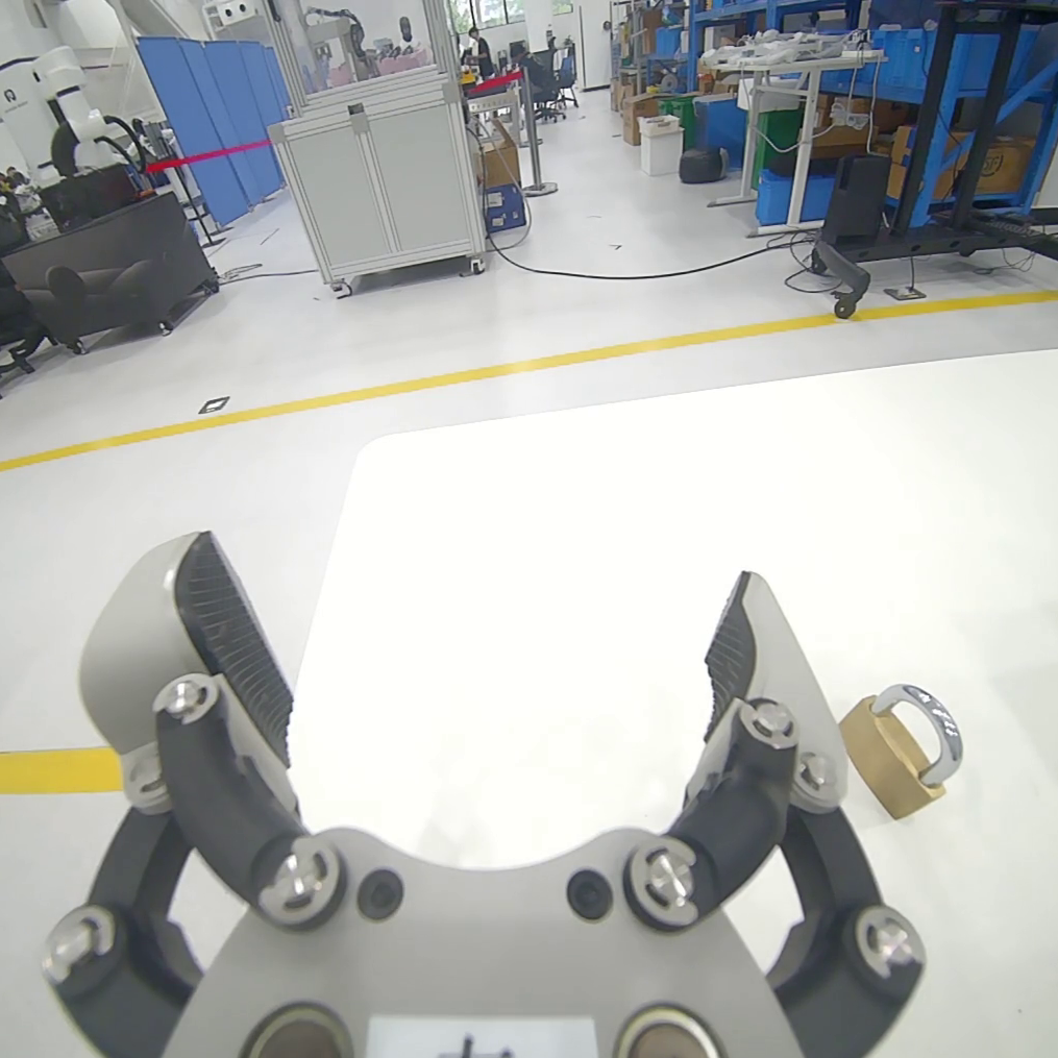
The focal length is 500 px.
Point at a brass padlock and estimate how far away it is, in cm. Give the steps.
Pixel: (887, 758)
Endpoints: (874, 698), (940, 797)
Apparent size = sqrt((940 - 874)**2 + (797 - 698)**2) = 119 px
Actual size ~ 4.4 cm
Depth = focal length * actual size / apparent size = 500 * 4.4 / 119 = 18.5 cm
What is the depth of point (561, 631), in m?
0.30
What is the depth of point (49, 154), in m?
2.69
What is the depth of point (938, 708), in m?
0.18
